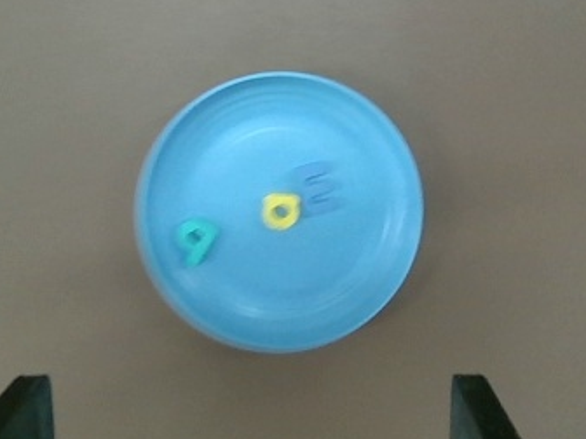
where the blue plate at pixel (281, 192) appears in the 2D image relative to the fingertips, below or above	above
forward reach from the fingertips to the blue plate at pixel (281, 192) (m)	0.324
